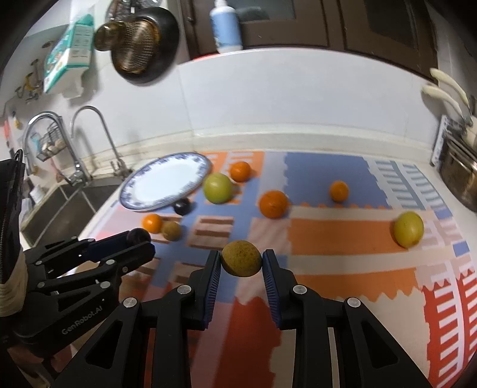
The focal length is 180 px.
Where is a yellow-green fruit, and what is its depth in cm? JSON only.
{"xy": [241, 256], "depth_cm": 10.7}
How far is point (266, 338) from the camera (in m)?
0.14
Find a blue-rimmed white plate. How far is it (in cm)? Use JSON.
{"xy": [169, 178], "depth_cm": 38.2}
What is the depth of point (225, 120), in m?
0.41
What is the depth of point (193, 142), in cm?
45.6
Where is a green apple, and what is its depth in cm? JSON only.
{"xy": [217, 185], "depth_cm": 27.7}
